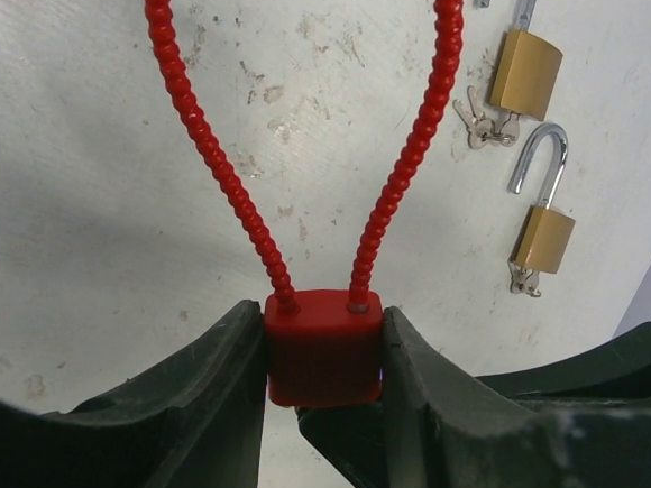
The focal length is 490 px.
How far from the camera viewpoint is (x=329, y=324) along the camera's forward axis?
0.128 meters

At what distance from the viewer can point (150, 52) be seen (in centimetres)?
17.8

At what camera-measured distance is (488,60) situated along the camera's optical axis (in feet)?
0.966

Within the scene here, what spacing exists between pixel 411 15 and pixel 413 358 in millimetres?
205

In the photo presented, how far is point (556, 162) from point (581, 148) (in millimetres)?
48

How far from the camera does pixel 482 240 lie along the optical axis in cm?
35.9

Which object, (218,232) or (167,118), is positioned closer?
(167,118)

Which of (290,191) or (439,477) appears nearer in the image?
(439,477)

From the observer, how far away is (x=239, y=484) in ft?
0.329

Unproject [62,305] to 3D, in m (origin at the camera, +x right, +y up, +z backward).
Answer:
(-0.101, -0.024, -0.188)

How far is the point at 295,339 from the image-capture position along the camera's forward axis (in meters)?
0.128

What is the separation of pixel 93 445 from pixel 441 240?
29.9 centimetres

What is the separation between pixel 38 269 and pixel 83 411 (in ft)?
0.423

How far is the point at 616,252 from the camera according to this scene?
0.550 m

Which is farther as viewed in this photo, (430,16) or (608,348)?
(430,16)

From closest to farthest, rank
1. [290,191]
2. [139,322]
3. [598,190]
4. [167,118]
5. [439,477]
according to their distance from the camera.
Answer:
[439,477] < [167,118] < [139,322] < [290,191] < [598,190]

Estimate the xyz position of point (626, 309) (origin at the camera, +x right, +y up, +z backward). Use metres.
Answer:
(0.415, -0.090, -0.650)

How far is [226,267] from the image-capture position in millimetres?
229

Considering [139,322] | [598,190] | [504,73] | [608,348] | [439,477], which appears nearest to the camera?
[439,477]

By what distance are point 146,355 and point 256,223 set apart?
12.4 centimetres

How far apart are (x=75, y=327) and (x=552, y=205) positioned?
1.220 ft

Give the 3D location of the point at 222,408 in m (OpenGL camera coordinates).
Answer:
(-0.018, -0.030, -0.087)

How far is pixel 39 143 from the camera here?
16.6cm
